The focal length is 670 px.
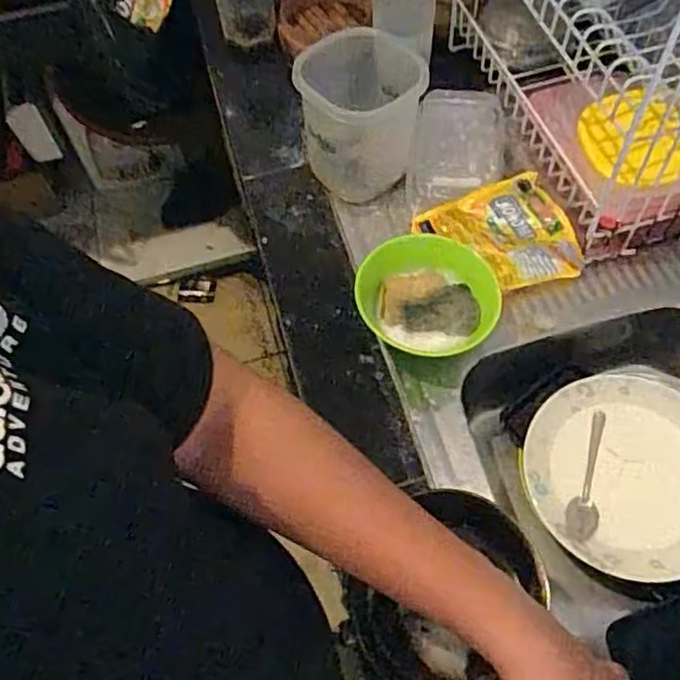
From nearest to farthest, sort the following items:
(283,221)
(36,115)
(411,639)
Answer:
(411,639) < (283,221) < (36,115)

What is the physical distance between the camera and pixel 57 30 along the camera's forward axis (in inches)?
45.72

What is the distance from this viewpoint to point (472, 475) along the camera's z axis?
693 millimetres

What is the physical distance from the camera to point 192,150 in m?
1.439

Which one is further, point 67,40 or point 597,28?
point 67,40

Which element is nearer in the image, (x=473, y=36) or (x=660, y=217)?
(x=660, y=217)

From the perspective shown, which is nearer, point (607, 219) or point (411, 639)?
point (411, 639)

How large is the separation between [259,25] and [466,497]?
2.504ft

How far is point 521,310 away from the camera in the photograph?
0.757 metres

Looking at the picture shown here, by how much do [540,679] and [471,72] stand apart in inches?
33.35

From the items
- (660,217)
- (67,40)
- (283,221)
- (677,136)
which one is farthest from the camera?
(67,40)

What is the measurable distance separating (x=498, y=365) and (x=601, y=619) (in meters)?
0.326

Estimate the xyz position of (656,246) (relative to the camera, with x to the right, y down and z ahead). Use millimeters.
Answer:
(377, -111, 787)

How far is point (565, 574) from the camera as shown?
74.1 cm

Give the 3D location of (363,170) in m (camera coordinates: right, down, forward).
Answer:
(0.031, -0.222, 0.864)

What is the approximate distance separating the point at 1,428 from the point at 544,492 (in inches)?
24.24

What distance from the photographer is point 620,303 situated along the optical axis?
0.756 meters

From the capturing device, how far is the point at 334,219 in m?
0.826

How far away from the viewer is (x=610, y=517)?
2.356 ft

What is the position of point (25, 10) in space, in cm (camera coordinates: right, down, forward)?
(-54.4, -57.1, 114.2)

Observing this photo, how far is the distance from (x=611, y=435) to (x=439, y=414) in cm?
20.4

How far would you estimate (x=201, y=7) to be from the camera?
105.8 centimetres

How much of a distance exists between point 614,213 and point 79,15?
0.921 meters
